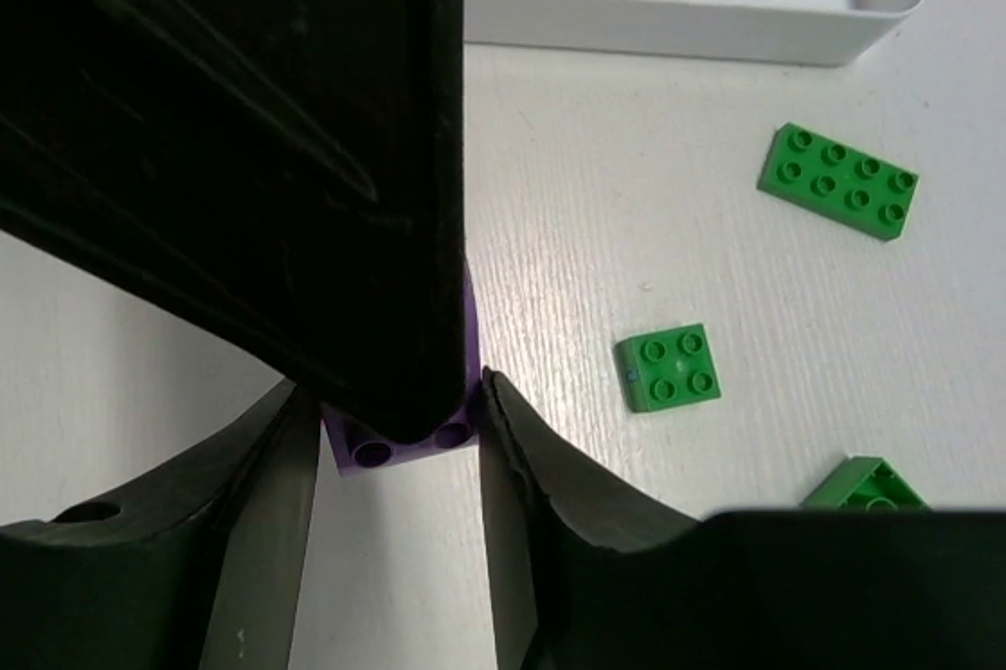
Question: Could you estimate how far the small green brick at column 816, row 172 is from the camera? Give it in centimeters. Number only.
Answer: 31.3

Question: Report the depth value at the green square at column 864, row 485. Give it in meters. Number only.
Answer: 0.285

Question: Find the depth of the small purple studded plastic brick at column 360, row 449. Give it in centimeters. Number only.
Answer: 13.7

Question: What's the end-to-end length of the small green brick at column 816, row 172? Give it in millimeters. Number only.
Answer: 64

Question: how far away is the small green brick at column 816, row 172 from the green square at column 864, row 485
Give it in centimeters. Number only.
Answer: 13.6

